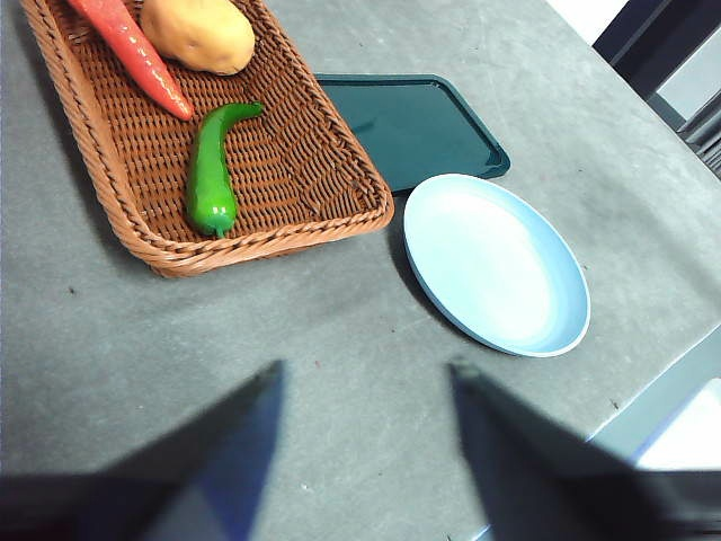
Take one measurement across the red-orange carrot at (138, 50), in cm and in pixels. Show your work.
Physical size ~ 2.7 cm
Edges: (122, 65), (149, 41)
Apparent size = sqrt((149 - 122)**2 + (65 - 41)**2) = 36 px
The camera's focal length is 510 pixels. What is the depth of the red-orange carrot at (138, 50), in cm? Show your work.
Depth = focal length * physical size / apparent size = 510 * 2.7 / 36 = 38.2 cm
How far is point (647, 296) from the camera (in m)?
0.58
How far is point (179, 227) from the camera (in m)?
0.35
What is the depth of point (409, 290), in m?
0.43
